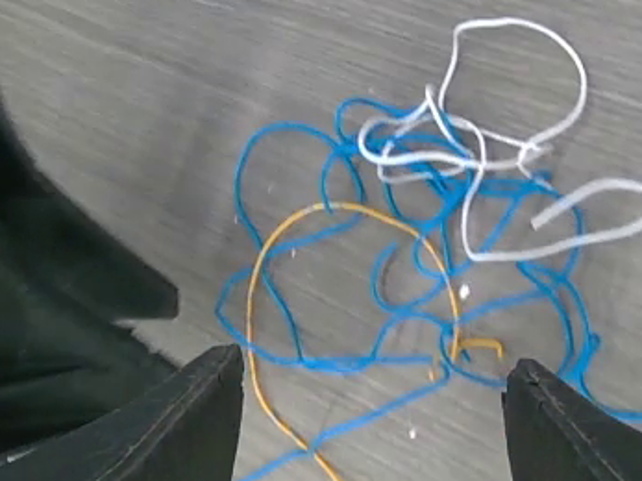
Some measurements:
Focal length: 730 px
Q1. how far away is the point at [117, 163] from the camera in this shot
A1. Approximately 37.5 centimetres.

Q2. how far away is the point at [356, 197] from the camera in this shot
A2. Approximately 31.2 centimetres.

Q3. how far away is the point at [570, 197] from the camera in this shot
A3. Approximately 27.0 centimetres.

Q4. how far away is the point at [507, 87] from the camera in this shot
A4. Approximately 28.6 centimetres.

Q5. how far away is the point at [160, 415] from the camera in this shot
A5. Approximately 10.6 centimetres.

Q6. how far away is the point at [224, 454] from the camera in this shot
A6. Approximately 13.4 centimetres.

